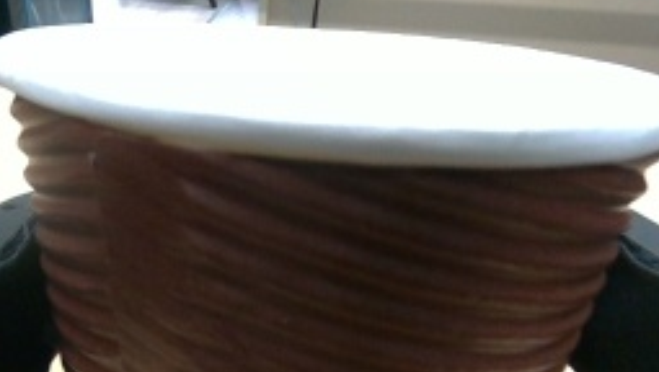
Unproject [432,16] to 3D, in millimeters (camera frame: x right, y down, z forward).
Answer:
(250, -422, 1443)

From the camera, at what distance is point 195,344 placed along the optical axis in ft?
0.20

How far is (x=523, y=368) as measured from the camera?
6.8cm

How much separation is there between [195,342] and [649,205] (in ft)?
0.95

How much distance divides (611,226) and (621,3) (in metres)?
1.57

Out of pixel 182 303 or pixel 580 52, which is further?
pixel 580 52

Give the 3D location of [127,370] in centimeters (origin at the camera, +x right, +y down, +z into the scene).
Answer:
(-2.4, 2.2, 6.5)

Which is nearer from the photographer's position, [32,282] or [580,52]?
[32,282]

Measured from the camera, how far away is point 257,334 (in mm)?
57

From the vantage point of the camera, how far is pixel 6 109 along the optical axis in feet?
1.00

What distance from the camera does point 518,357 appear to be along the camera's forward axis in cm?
6.6

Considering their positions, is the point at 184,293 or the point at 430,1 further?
the point at 430,1

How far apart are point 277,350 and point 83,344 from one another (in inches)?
1.10

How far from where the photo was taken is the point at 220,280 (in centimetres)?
5.6

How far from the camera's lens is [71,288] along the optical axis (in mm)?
66

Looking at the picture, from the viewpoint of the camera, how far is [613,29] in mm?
1464

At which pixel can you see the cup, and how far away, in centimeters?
(329, 303), 5.6 centimeters
